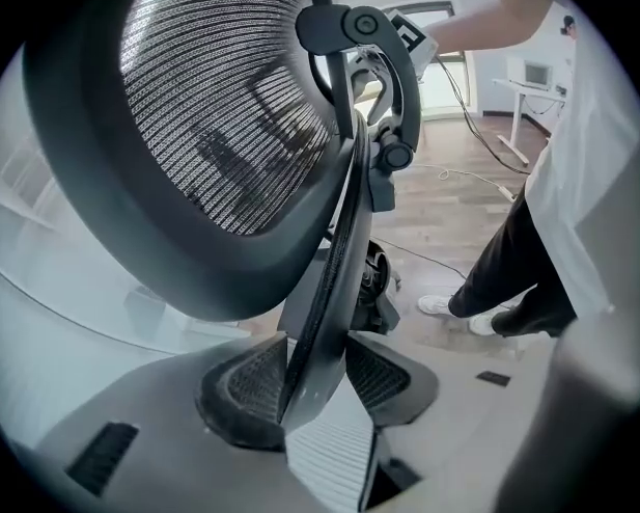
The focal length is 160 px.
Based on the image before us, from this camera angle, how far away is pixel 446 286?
0.94 metres

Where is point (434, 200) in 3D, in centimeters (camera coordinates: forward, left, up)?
(126.8, -109.4, 53.1)

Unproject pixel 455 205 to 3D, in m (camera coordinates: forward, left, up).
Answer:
(1.133, -1.239, 0.467)

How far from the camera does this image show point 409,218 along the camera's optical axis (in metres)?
1.33

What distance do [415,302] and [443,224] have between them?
2.362 ft

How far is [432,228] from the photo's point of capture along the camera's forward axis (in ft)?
3.85

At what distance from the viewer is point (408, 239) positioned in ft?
4.09

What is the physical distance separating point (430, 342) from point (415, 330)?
133 mm

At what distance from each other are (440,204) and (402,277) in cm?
81.5

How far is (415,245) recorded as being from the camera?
119.0 centimetres

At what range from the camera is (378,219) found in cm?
150.3

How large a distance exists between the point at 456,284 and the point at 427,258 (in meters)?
0.29

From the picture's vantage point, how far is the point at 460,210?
1097 millimetres

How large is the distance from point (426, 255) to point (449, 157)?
4.492 ft

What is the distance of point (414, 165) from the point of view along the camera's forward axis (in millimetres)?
1563

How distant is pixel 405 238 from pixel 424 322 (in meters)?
0.70

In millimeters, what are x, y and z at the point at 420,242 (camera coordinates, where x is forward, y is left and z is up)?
(1179, -839, 117)

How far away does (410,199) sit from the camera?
1.41 meters
